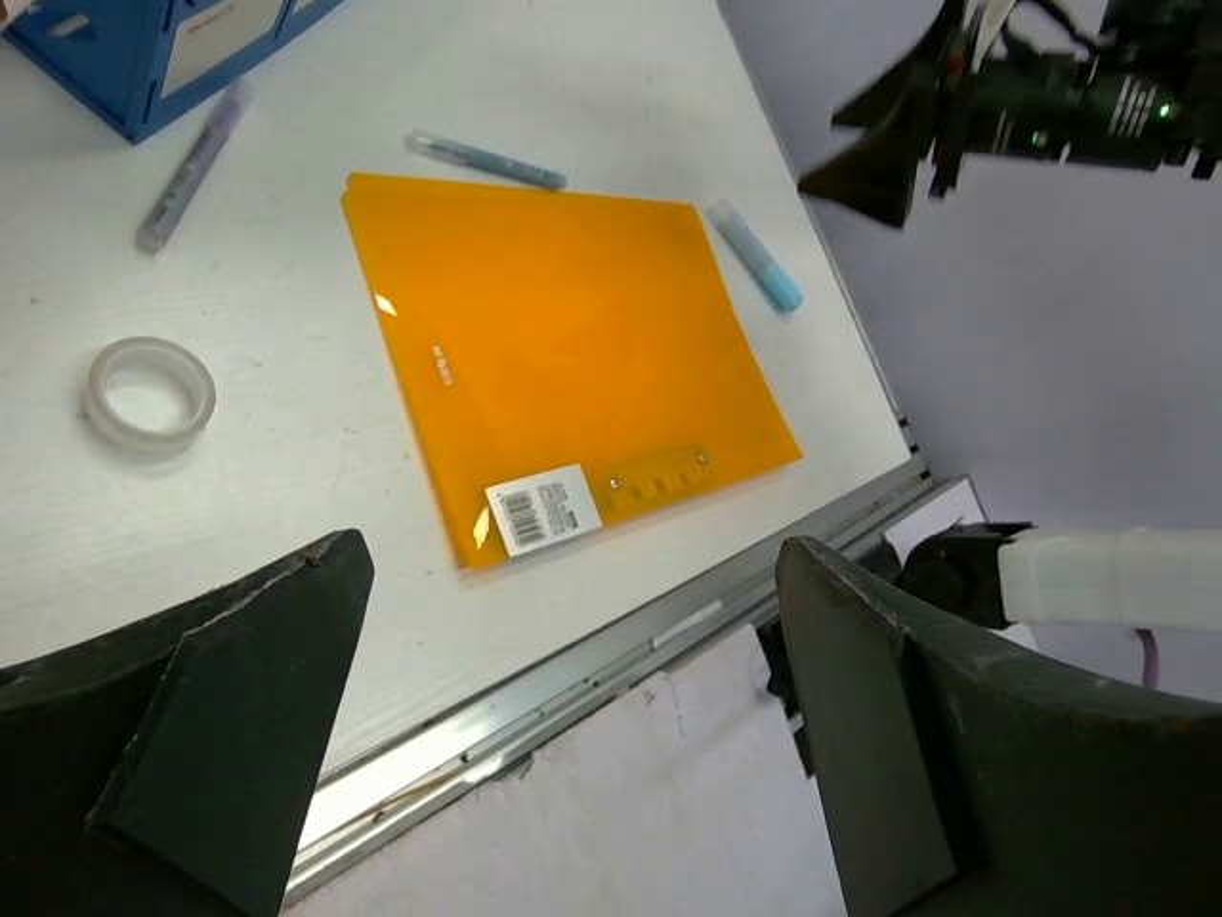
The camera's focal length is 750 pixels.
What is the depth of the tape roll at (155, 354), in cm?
34.5
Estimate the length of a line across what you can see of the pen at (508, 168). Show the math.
Actual size ≈ 11.9 cm
Opposite edges: (407, 138), (566, 186)
Size in the image = √((566 − 407)² + (186 − 138)²) = 166 px
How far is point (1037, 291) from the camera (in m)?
0.698
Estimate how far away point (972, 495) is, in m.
0.790
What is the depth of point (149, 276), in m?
0.361
